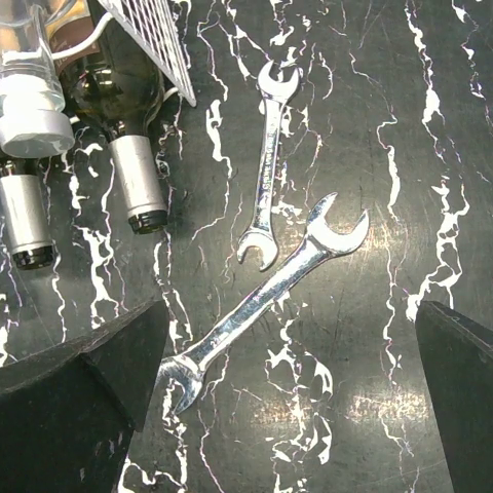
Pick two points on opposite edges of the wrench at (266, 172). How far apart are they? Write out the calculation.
Actual span ≈ 13.9 cm
Opposite edges: (257, 247), (278, 81)
Span in pixels = √((278 - 257)² + (247 - 81)²) = 167 px
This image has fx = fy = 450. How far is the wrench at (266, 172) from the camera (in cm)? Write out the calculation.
Depth = focal length × actual span / span in pixels = 450 × 13.9 / 167 = 37.5 cm
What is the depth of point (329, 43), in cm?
37.0
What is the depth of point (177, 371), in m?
0.35
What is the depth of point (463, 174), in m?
0.35
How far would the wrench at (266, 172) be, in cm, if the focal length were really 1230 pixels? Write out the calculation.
Depth = focal length × actual span / span in pixels = 1230 × 13.9 / 167 = 102.4 cm
